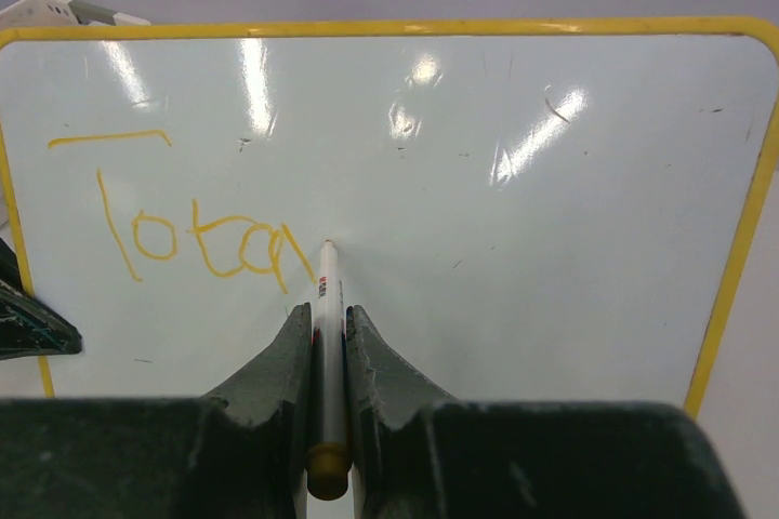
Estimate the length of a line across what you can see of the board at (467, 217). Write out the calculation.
Physical span ≈ 34.5 cm
Edges: (11, 223), (758, 214)
Span in pixels = √((758 - 11)² + (223 - 214)²) = 747 px
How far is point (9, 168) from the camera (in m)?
0.240
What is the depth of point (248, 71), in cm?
20.4
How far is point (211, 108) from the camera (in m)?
0.212
